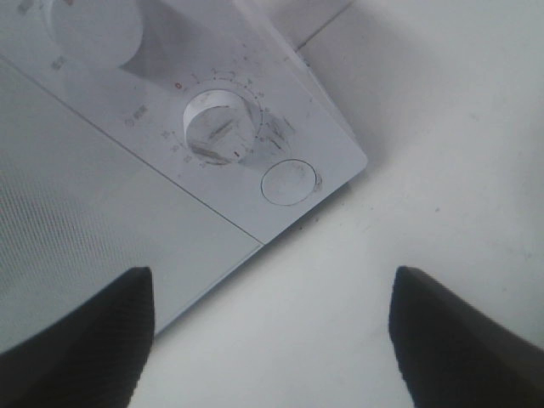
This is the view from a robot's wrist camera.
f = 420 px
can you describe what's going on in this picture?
a silver-grey device with round knobs and a ribbed, grille-like section sits on a pale surface, seen at an angle from above. two dark, blurry gripper fingers poke in from the bottom of the view. nothing is being held between them.
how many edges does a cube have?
twelve
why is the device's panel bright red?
it isn't red, it's silver-grey
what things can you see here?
a grey device with knobs, a pale surface, two dark gripper fingers
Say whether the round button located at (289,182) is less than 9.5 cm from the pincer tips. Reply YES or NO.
NO
